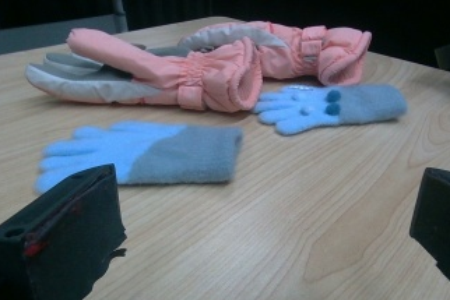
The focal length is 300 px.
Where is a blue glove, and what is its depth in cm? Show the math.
Position in the image: (299, 108)
Endpoints: (259, 115), (400, 93)
Span in the image = √((400 - 259)² + (115 - 93)²) = 143 px
Physical span ≈ 12.6 cm
Distance = focal length · physical span / span in the image = 300 · 12.6 / 143 = 26.4 cm
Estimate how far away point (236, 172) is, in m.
0.207
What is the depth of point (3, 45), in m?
1.406
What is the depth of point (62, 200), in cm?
6.9
